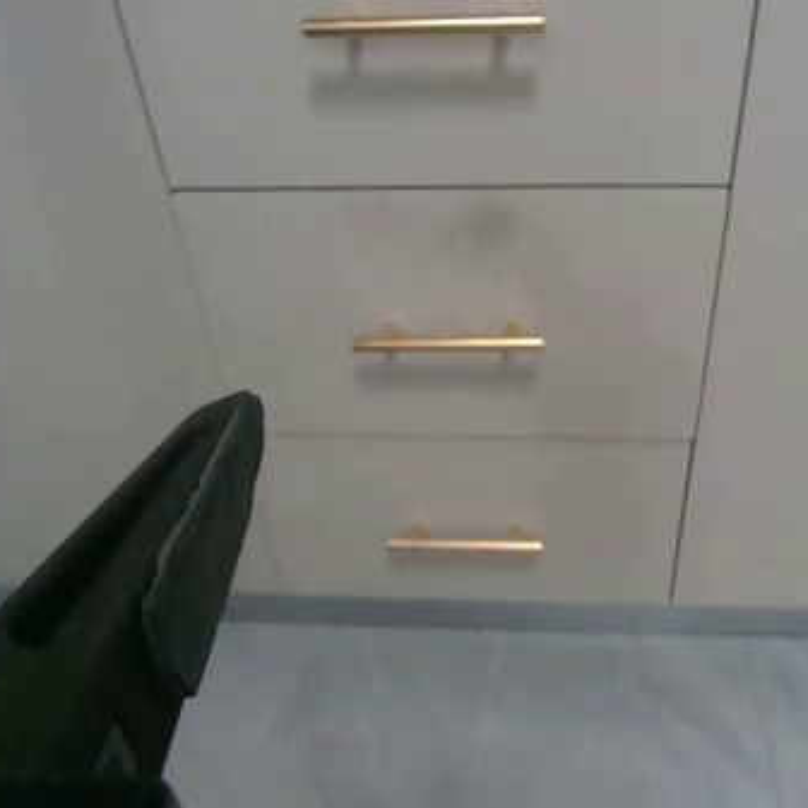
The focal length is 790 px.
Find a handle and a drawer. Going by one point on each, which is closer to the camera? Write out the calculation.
Handle: at (414, 542), depth ≈ 85.2 cm
Drawer: at (590, 104), depth ≈ 56.4 cm
Comparison: 56.4 < 85.2
Closer: drawer
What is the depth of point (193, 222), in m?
0.62
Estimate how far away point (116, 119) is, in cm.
57.2
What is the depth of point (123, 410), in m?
0.76
